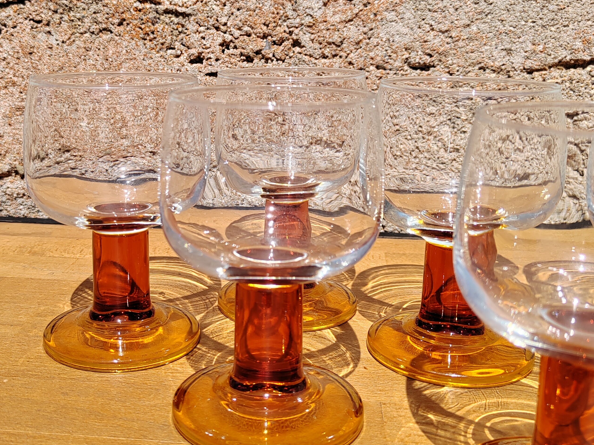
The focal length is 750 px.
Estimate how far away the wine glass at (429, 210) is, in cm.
30.8
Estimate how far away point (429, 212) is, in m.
0.27
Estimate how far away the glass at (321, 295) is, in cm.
35.8
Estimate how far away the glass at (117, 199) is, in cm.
31.9
